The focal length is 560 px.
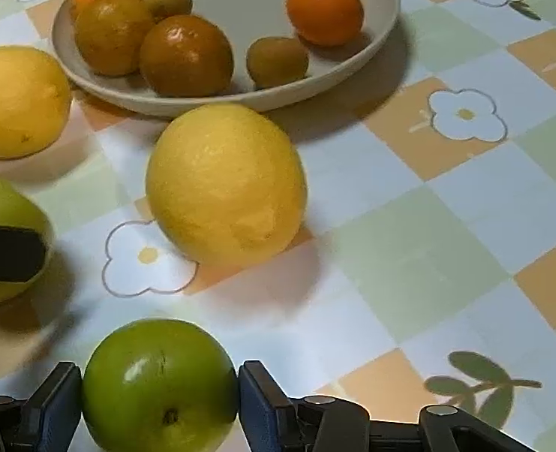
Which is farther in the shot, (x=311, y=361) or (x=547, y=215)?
(x=547, y=215)

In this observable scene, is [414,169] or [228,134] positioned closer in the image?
[228,134]

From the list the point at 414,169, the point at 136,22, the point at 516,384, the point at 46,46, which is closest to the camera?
the point at 516,384

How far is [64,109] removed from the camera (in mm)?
247

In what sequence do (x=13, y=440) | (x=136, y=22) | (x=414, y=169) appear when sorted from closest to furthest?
(x=13, y=440) → (x=414, y=169) → (x=136, y=22)

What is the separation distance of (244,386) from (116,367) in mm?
31

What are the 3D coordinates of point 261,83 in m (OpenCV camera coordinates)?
(-0.006, -0.067, 0.261)

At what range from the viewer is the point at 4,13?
0.36 metres

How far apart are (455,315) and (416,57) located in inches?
6.06

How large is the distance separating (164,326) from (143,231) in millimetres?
100

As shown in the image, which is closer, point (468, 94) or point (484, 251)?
point (484, 251)

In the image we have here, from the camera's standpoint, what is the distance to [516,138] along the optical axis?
0.823ft

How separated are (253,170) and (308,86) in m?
0.08

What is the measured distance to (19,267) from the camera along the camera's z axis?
17.0 cm

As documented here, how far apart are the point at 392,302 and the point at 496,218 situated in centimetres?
6.3

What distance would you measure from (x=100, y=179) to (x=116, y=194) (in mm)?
13

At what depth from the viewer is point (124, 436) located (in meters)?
0.12

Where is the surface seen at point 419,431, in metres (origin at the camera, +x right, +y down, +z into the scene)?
(0.026, 0.035, 0.091)

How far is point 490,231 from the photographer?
0.722ft

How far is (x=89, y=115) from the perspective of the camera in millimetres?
276

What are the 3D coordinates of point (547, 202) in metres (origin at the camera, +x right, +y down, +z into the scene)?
(0.120, -0.011, 0.227)

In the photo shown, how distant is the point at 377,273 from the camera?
8.31 inches

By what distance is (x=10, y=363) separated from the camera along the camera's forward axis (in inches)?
7.58
